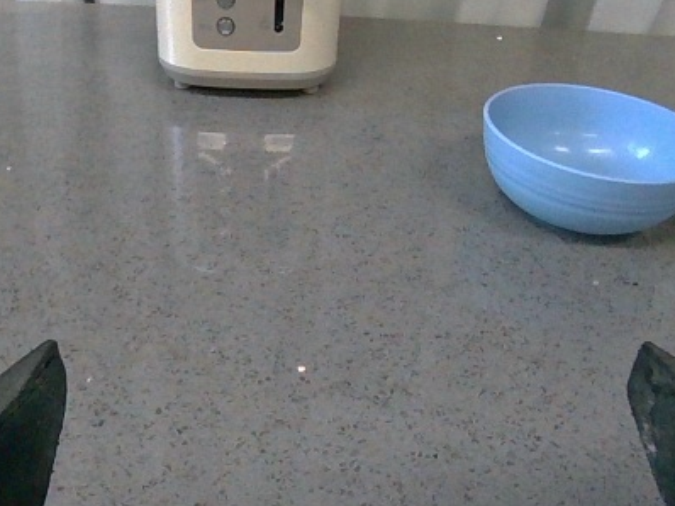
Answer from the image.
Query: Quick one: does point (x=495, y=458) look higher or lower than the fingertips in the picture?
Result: Lower
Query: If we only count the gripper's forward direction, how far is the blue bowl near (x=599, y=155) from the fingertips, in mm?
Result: 345 mm
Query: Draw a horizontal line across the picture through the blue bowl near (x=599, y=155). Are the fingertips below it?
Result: Yes
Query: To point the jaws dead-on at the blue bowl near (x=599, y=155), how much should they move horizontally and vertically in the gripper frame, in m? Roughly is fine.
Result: Right by 0.21 m / down by 0.12 m
